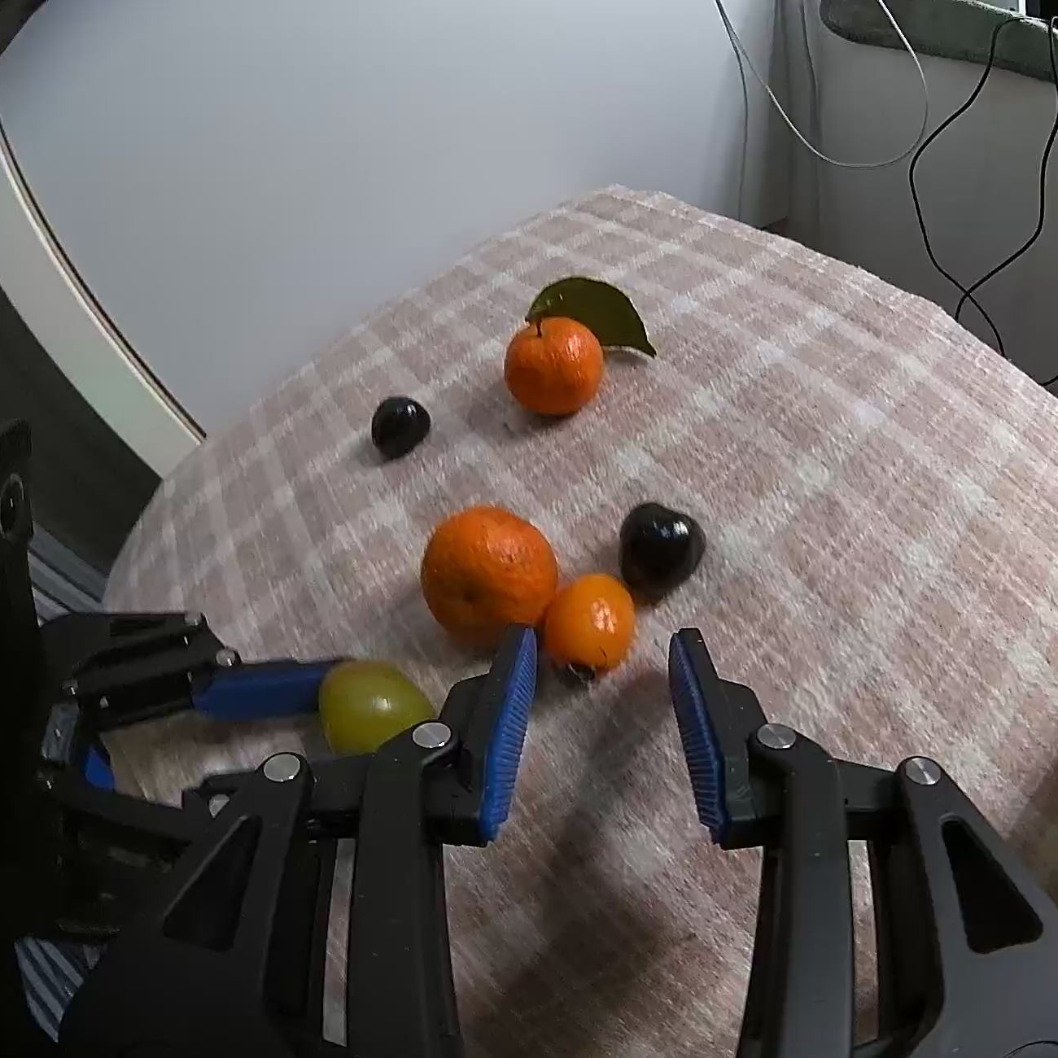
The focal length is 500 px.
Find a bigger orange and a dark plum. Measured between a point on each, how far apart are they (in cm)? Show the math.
Bigger orange: at (488, 571), depth ~ 12.2 cm
Dark plum: at (660, 543), depth ~ 13.4 cm
Difference across the image ~ 4.4 cm
Depth difference = 13.4 - 12.2 = 1.2 cm
Total distance = sqrt(difference across the image**2 + depth difference**2) = sqrt(4.4**2 + 1.2**2) = 4.6 cm
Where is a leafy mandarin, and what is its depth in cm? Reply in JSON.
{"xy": [553, 365], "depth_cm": 17.0}
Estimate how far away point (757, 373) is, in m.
0.183
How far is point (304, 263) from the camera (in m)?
0.241
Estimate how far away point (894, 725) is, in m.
0.108
